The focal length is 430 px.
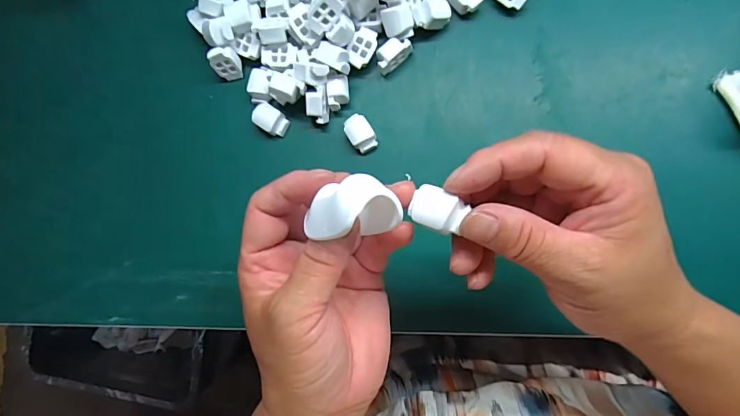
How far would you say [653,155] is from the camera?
289 mm

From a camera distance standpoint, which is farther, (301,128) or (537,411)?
(301,128)

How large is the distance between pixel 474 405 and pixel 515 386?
0.097 ft

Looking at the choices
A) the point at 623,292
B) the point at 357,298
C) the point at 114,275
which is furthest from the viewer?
the point at 114,275

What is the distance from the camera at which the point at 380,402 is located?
34.8 cm

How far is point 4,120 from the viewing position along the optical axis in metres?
0.36

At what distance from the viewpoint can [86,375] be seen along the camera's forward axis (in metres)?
0.81

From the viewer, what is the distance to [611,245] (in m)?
0.17

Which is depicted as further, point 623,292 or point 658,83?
point 658,83

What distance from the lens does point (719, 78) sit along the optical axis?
10.87 inches

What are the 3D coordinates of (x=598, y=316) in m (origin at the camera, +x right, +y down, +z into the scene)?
(0.095, 0.045, 0.178)

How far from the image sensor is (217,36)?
301mm

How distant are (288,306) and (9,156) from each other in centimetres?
33.7

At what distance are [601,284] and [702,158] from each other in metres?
0.19

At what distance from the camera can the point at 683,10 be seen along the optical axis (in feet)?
0.94

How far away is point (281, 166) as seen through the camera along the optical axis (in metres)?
0.33

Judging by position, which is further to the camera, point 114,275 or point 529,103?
point 114,275

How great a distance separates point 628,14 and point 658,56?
3.6 centimetres

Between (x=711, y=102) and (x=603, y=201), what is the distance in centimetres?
18.2

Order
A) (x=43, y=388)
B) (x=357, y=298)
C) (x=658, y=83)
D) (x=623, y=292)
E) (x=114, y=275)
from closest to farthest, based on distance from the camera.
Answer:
(x=623, y=292) → (x=357, y=298) → (x=658, y=83) → (x=114, y=275) → (x=43, y=388)

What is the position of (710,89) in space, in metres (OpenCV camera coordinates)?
(0.223, -0.078, 0.280)

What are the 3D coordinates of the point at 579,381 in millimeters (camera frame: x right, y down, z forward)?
(141, 117, 287)

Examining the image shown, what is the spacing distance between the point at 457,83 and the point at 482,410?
222 mm
